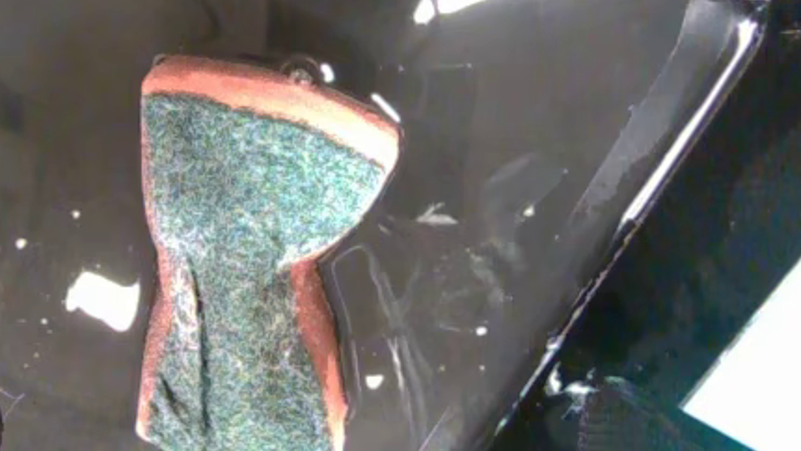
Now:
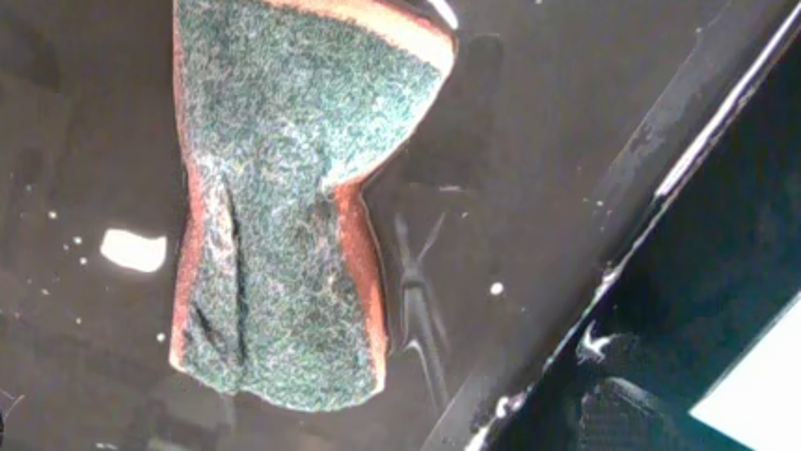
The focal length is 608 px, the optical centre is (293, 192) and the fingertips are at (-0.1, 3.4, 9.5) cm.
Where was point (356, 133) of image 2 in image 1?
[308, 222]
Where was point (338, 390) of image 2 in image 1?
out of view
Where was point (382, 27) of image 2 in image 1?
[332, 127]
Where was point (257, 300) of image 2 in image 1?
[219, 375]
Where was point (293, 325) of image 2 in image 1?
[252, 398]
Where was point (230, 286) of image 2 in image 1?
[194, 359]
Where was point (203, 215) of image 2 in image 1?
[170, 292]
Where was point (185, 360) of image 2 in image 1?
[151, 430]
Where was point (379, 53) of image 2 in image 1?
[327, 152]
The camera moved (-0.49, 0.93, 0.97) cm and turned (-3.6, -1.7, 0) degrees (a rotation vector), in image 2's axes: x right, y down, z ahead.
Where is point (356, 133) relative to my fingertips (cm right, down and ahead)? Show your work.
Match in image 1: (308, 222)
Lens distortion: small
With the camera's turn undone = (308, 222) rotated by (3.6, 1.7, 0) degrees = (326, 184)
Disparity in y = 184 - 133 = 51 px
Pixels from centre = 184 - 192 = -8 px
Depth = (focal length × move down - pixels from centre × move ahead) / disparity = (608 × 0.93 - (-8) × 0.97) / 51 = (565.44 - (-7.76)) / 51 = 573.2 / 51 = 11.2 cm
Right of the camera = (x - centre x) × depth / focal length = (356 - 293) × 11.2 / 608 = 1.2 cm
Down from the camera = (y - centre y) × depth / focal length = (133 - 192) × 11.2 / 608 = -1.1 cm
Offset = (right, down, depth) - fingertips = (1.2, -1.1, 11.2) - (-0.1, 3.4, 9.5) = (1.3, -4.5, 1.7) cm
If I closed now, would that point be between the fingertips? no
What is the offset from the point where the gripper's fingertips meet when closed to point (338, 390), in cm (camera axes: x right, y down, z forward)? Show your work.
Match in image 1: out of view, so can't triangulate
Depth by eye ≈ 13.9 cm
Right of the camera = (x - centre x) × depth / focal length = (338 - 293) × 13.9 / 608 = 1.0 cm
Down from the camera = (y - centre y) × depth / focal length = (390 - 192) × 13.9 / 608 = 4.5 cm
Offset = (right, down, depth) - fingertips = (1.0, 4.5, 13.9) - (-0.1, 3.4, 9.5) = (1.1, 1.1, 4.4) cm
If I closed now, would that point be between the fingertips? no
